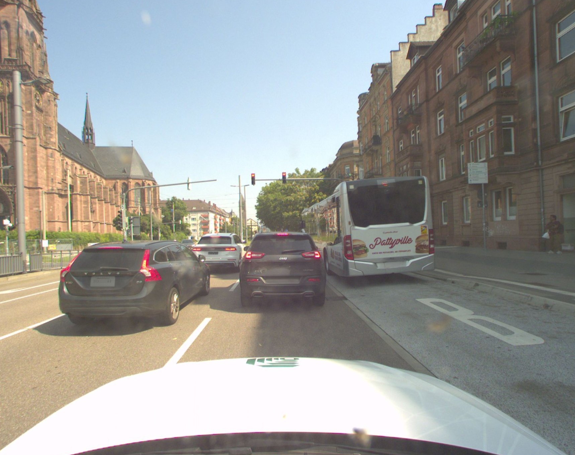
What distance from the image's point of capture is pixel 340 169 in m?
64.7

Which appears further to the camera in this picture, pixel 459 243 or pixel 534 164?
pixel 459 243

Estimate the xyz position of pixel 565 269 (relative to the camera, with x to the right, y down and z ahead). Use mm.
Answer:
(8603, 1295, 10621)

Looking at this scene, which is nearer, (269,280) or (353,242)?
(269,280)

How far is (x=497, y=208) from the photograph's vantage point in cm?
2040

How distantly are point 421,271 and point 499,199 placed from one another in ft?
52.1

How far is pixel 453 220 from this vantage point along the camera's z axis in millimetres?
25131

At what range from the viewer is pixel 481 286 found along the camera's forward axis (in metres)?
7.78

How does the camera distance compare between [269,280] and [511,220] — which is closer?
[269,280]

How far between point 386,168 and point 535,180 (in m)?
21.9

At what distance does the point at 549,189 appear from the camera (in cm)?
1651

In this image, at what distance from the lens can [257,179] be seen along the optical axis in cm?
2400

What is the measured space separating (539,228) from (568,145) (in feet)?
12.9

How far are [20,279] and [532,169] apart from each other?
79.1 feet

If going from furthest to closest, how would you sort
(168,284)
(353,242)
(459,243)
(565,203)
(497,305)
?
(459,243) → (565,203) → (353,242) → (497,305) → (168,284)

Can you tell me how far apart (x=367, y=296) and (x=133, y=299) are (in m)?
5.30

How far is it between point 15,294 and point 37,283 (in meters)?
3.06

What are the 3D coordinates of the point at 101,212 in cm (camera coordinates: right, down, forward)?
(-4590, -348, 7679)

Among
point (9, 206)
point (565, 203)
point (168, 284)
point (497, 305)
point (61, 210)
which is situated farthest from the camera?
point (61, 210)

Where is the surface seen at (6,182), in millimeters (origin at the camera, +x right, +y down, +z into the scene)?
(-51218, -8051, 55948)

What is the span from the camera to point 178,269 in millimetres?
5881

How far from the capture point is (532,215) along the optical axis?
1725 cm

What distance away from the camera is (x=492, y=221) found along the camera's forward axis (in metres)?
20.4
